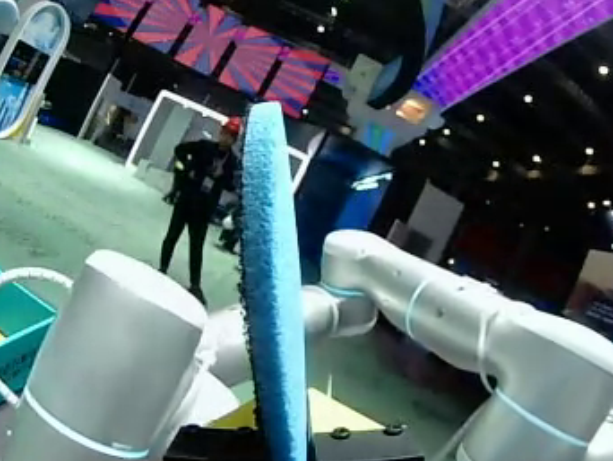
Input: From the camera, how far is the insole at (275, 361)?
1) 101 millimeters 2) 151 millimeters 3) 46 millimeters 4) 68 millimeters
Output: 4)
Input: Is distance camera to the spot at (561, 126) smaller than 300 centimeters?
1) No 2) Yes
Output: 1)
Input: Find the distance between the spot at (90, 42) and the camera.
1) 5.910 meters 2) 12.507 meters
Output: 1)
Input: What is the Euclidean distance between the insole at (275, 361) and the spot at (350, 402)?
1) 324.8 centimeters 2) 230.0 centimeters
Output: 1)
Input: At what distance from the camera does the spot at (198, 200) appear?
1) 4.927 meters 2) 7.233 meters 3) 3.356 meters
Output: 3)
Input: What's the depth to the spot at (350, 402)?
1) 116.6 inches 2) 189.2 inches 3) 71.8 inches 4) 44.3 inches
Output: 1)
